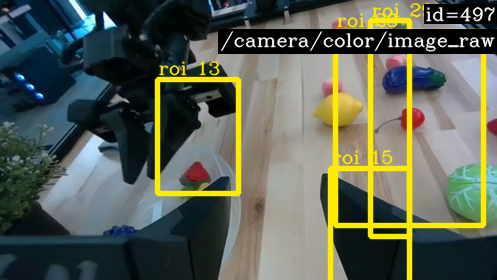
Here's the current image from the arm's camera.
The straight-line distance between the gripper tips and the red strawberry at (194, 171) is 21.3 centimetres.
